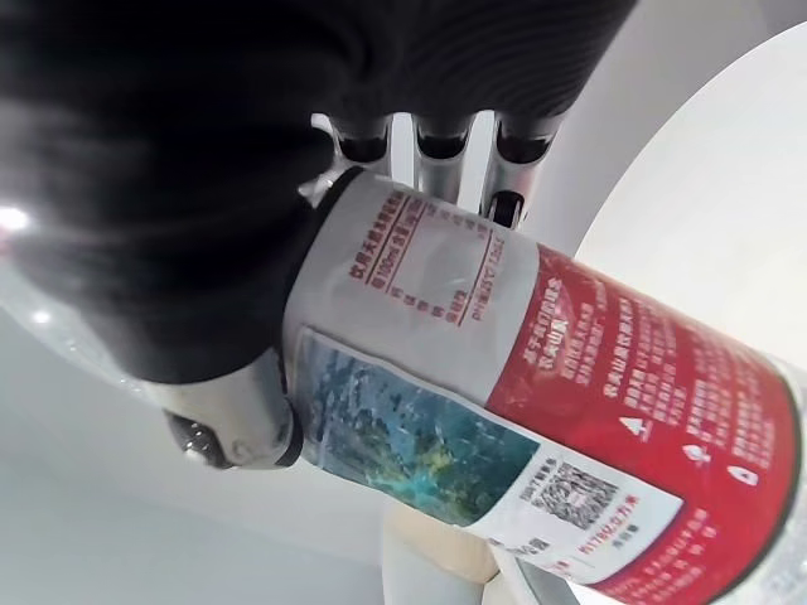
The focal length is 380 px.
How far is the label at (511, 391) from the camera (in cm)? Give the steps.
Actual size ≈ 11.2 cm
Edges: (291, 292), (787, 517)
Size in the image = √((787 − 291)² + (517 − 292)²) = 545 px
Distance from the camera = focal length × actual size ÷ size in the image = 380 × 11.2 ÷ 545 = 7.8 cm
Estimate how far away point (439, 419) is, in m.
0.077
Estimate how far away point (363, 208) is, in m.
0.083
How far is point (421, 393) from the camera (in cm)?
7.7
